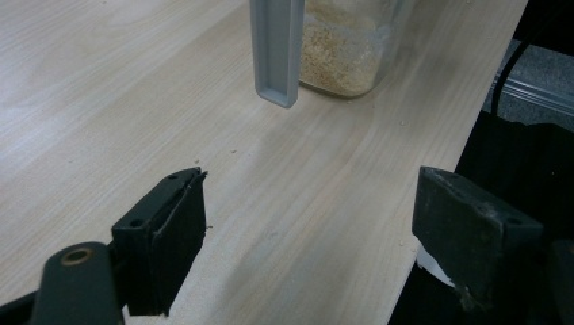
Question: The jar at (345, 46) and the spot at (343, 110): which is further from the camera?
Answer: The spot at (343, 110)

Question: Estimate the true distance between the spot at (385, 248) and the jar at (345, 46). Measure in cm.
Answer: 10.0 centimeters

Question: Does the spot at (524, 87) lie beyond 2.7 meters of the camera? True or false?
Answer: False

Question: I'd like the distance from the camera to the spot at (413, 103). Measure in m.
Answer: 0.176 meters

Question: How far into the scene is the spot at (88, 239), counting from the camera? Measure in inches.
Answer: 5.2 inches

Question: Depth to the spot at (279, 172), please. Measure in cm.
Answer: 15.1 centimeters

